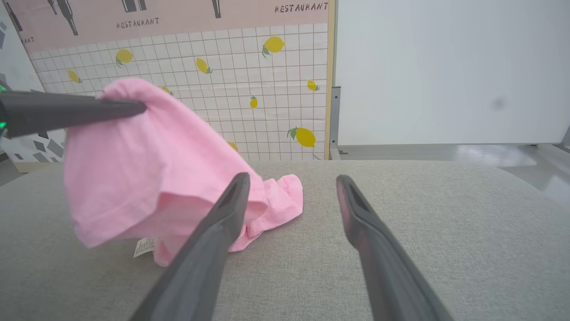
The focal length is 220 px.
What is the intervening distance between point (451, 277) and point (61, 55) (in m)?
1.359

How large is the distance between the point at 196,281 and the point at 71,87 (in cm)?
128.1

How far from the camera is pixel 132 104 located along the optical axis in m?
0.164

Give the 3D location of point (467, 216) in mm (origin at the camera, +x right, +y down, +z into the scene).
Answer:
(233, 73, 274)

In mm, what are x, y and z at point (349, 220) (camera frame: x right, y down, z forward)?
(25, 24, 85)

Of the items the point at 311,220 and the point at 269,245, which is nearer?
the point at 269,245

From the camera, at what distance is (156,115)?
0.583ft

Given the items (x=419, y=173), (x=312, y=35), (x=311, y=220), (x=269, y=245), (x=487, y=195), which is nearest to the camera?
(x=269, y=245)

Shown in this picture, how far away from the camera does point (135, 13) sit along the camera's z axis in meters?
0.757

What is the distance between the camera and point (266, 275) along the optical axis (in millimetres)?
217

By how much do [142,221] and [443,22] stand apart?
3.665 ft

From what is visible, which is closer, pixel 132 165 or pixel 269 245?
pixel 132 165

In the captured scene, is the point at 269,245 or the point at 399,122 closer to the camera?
the point at 269,245

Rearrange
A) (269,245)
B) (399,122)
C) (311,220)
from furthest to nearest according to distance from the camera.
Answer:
(399,122) > (311,220) > (269,245)

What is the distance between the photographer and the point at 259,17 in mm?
732

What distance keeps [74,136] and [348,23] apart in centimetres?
95.0

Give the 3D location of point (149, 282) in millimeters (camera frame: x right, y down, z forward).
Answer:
(-136, 124, 216)

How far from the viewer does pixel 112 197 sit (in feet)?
0.507

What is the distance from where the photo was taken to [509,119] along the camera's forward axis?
3.142 feet

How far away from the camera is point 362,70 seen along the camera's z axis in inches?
36.47

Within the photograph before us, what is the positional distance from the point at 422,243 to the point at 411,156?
39.36 inches

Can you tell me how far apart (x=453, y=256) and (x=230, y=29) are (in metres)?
0.847

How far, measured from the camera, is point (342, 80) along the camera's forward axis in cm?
95.4
